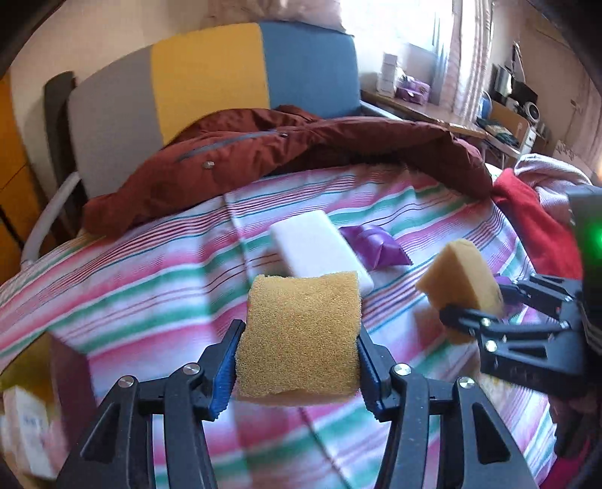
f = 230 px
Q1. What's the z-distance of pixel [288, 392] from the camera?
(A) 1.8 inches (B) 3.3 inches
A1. B

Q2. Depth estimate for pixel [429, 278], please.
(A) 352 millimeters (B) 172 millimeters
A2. B

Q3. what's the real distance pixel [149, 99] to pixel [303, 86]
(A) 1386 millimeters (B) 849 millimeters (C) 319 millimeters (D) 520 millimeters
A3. D

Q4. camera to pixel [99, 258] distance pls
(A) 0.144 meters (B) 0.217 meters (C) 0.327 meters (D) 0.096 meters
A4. B

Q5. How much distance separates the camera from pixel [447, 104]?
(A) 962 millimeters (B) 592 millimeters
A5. A

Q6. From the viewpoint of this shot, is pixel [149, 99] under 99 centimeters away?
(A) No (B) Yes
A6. B

